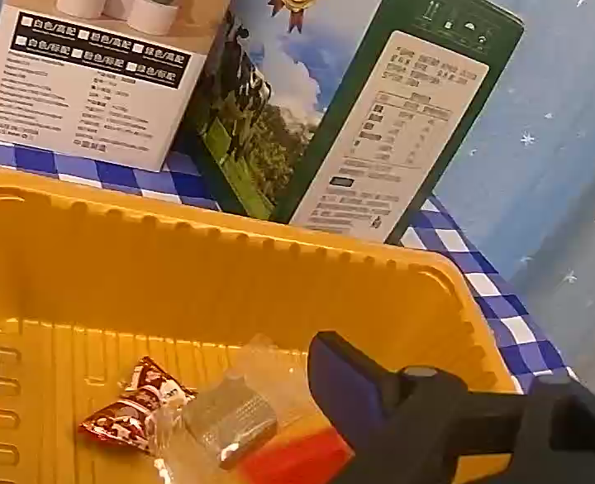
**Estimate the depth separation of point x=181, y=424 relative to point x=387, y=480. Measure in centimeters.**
18.2

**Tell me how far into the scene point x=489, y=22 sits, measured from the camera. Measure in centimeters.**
34.9

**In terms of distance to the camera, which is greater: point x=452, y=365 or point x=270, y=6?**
point x=270, y=6

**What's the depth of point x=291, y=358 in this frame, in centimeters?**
33.3

